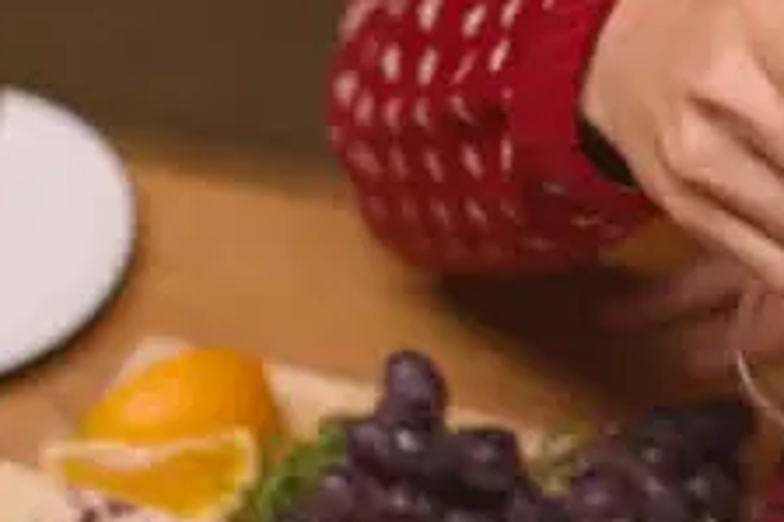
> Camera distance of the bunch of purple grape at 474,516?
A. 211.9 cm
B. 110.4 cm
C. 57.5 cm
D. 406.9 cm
B
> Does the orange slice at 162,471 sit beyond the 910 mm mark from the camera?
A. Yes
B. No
A
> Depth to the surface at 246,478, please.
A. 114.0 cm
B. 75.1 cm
A
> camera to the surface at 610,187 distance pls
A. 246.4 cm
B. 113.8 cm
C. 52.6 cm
B
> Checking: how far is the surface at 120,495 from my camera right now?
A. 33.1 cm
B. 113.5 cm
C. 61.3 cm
B
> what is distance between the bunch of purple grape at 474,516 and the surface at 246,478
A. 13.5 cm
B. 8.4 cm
B
